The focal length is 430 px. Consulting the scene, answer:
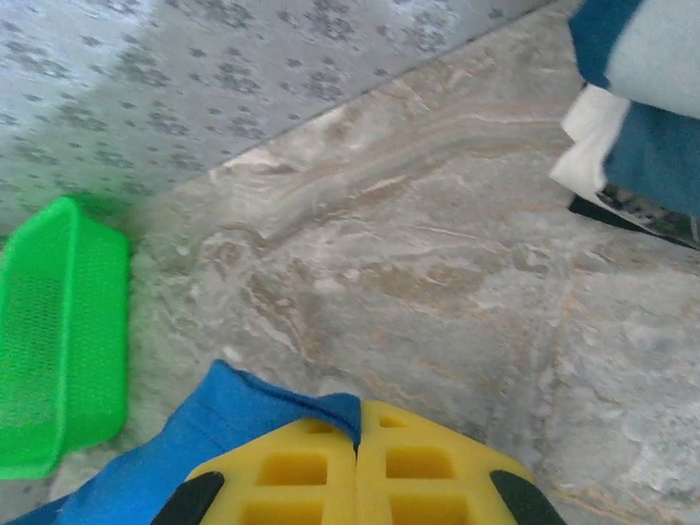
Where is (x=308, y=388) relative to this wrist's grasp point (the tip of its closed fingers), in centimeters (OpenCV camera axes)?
(-4.4, 9.1, 33.4)

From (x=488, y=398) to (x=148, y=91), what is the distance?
1.402 ft

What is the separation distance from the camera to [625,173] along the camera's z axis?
231 mm

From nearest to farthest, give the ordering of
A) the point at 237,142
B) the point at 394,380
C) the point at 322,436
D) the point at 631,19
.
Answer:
the point at 322,436, the point at 631,19, the point at 394,380, the point at 237,142

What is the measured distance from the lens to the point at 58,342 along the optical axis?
73.2 centimetres

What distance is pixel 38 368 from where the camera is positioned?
70.3cm

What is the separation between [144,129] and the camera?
19.11 inches

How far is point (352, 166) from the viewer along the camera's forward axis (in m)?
0.445

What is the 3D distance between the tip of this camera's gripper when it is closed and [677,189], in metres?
0.219

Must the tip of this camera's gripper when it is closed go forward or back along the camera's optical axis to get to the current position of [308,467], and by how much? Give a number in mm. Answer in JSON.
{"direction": "back", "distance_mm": 21}

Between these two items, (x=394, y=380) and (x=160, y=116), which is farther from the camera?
(x=160, y=116)

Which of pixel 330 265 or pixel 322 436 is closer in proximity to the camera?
pixel 322 436

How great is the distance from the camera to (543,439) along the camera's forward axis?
30.3 centimetres

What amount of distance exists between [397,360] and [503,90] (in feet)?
0.826

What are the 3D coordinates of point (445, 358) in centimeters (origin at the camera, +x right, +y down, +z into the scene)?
(7.8, 7.9, 35.4)

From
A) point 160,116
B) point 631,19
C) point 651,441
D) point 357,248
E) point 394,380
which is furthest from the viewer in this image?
point 160,116

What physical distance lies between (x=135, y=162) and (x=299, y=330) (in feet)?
1.060

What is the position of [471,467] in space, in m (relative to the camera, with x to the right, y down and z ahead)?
(0.018, 0.031, 0.064)

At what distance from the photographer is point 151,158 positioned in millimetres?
546

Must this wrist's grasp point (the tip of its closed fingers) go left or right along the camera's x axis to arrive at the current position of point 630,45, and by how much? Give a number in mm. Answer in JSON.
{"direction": "right", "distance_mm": 120}

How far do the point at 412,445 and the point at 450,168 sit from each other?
0.339 metres

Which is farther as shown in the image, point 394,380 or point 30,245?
point 30,245

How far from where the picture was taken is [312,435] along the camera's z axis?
7.6 cm

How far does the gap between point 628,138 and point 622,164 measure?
0.56 inches

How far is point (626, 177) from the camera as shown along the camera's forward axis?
23.3cm

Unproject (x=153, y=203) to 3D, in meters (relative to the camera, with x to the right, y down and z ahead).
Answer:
(-0.303, -0.090, 0.651)

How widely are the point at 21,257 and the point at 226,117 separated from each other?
49.6cm
